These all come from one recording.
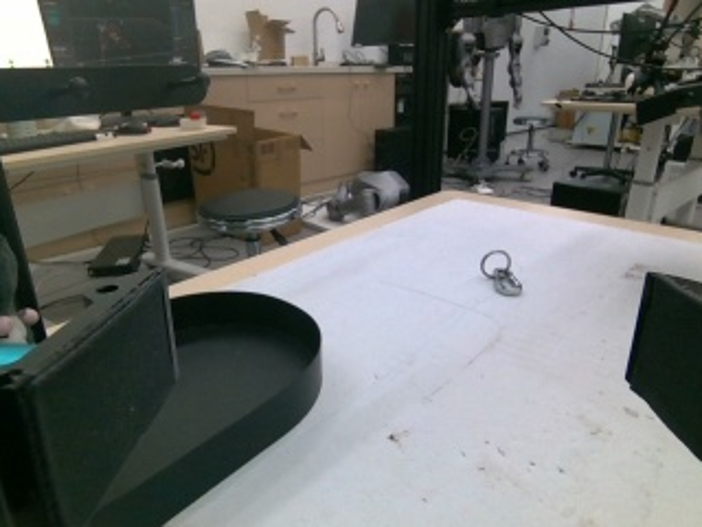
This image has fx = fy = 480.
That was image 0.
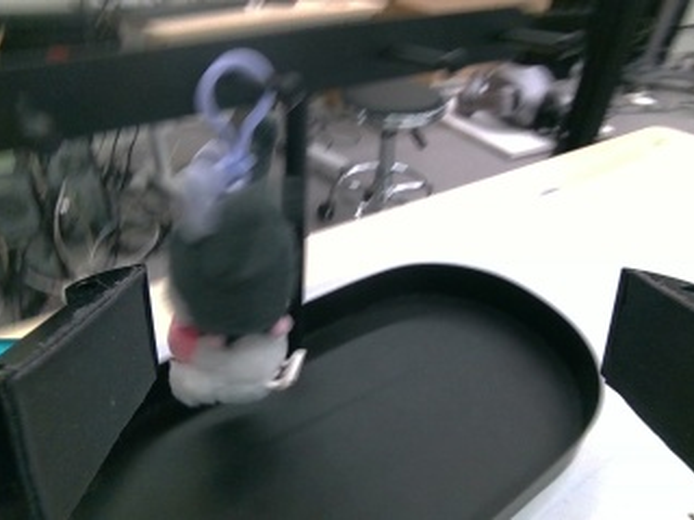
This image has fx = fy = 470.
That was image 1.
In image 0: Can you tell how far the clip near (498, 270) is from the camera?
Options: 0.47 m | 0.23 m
0.47 m

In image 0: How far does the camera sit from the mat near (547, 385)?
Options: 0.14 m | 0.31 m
0.31 m

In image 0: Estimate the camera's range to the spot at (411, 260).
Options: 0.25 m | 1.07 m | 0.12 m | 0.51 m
0.51 m

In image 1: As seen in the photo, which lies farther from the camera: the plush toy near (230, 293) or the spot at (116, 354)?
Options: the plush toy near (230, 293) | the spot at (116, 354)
the plush toy near (230, 293)

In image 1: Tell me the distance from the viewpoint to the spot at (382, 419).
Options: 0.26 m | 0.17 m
0.26 m

